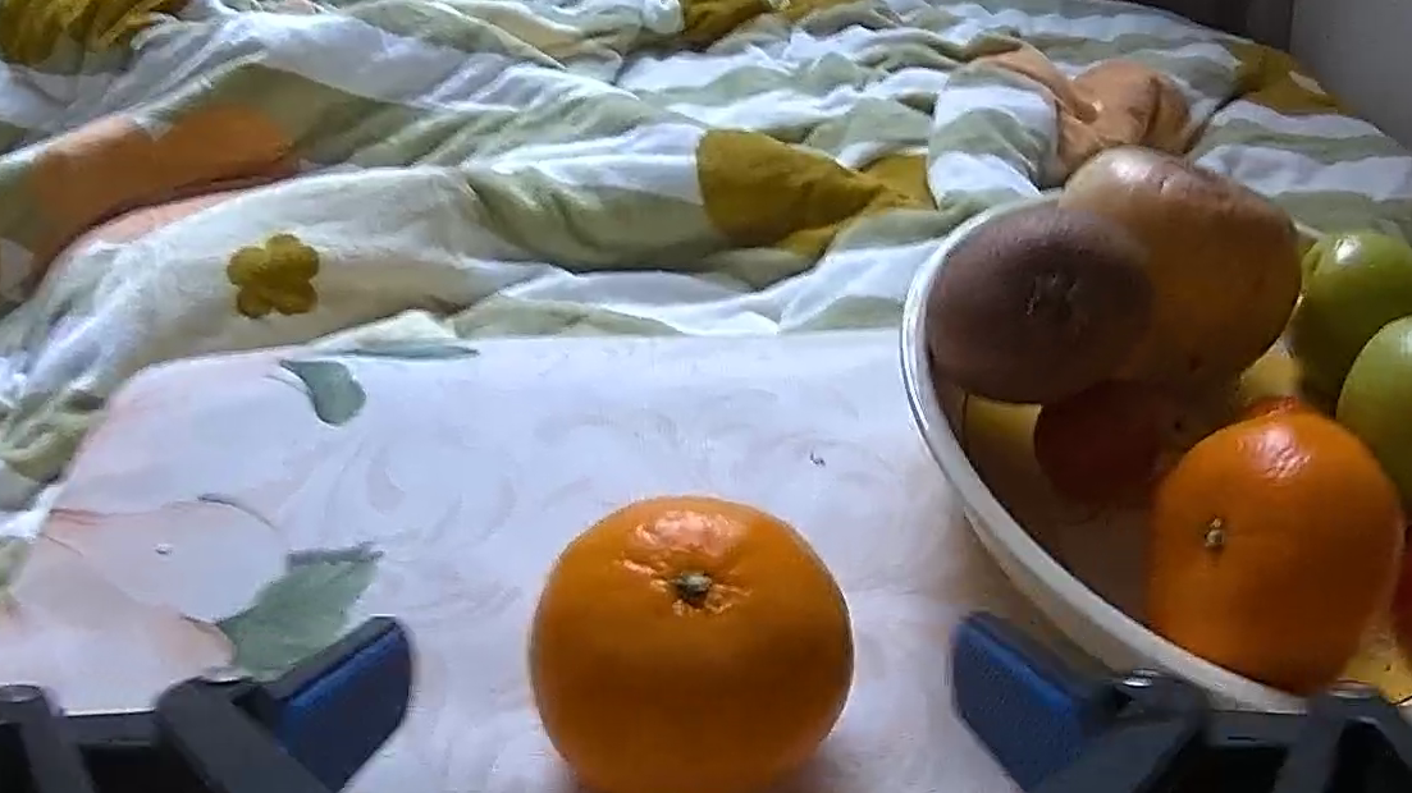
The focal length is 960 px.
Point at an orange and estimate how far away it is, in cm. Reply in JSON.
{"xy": [693, 636], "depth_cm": 14.9}
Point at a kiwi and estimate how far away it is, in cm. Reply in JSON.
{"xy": [1041, 307], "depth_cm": 18.6}
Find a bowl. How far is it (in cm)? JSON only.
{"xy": [1055, 572], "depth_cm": 16.8}
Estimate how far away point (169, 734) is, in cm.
8.2
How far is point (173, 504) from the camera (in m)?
0.23
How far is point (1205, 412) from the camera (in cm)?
23.1
